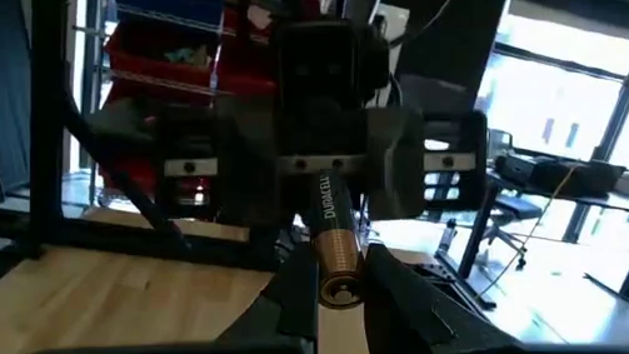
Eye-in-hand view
<question>For this photo, is the surface at (584, 80) or the battery at (334, 247) closer to the camera? Return JSON.</question>
<answer>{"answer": "battery at (334, 247)"}</answer>
<question>For this photo, is the surface at (507, 229) or the surface at (131, 213) closer to the camera? Return JSON.</question>
<answer>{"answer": "surface at (131, 213)"}</answer>
<question>For this photo, is the surface at (607, 66) or the surface at (358, 315) closer to the camera? Return JSON.</question>
<answer>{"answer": "surface at (358, 315)"}</answer>
<question>For this photo, is the surface at (350, 273) or the surface at (597, 89) closer to the camera? Return JSON.</question>
<answer>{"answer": "surface at (350, 273)"}</answer>
<question>How far are the surface at (584, 80) and the battery at (334, 247) from each other? Measure in meters. Return JSON.</question>
<answer>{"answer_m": 4.22}</answer>
